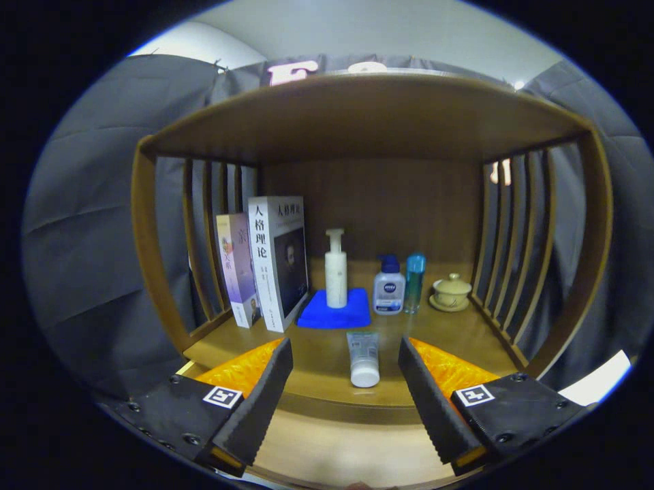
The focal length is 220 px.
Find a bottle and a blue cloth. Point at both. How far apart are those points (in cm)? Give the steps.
Bottle: pixel (390, 281), depth ≈ 40.5 cm
Blue cloth: pixel (320, 317), depth ≈ 39.2 cm
Offset across the image ≈ 14.8 cm
Depth offset = 40.5 − 39.2 = 1.3 cm
Total distance = √(offset across the image² + depth offset²) = √(14.8² + 1.3²) = 14.9 cm
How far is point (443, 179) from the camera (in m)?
0.435
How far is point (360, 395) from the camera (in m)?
0.224
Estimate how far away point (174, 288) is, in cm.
67.7
